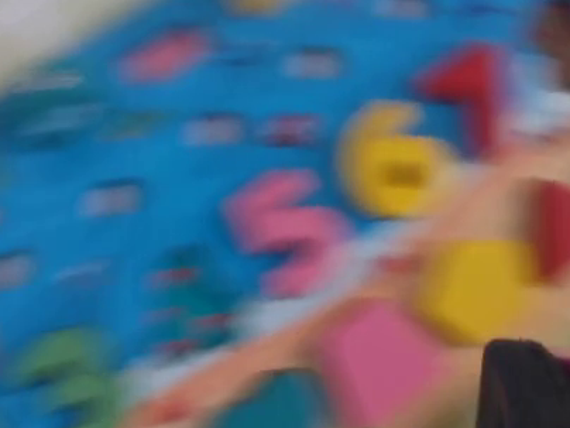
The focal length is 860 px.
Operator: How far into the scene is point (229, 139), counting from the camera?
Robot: ~31.1 cm
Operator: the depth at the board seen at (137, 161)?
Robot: ~30.8 cm
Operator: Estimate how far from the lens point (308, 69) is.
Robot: ~31.8 cm
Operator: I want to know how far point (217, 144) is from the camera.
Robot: ~31.1 cm
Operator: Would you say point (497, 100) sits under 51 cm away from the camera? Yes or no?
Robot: yes
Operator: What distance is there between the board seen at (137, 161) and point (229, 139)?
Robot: ~3.4 cm
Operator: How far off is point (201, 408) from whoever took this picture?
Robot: ~28.8 cm
